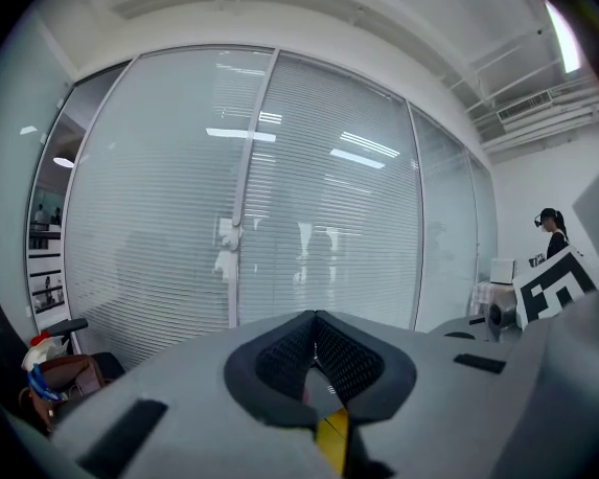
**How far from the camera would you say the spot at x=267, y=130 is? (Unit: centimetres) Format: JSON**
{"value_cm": 66}

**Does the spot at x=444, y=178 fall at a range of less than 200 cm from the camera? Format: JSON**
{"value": true}

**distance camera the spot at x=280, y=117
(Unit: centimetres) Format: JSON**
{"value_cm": 67}

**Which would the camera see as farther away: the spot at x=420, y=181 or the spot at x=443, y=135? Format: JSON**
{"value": "spot at x=443, y=135"}

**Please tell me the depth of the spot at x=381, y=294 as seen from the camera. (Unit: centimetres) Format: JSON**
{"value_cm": 79}

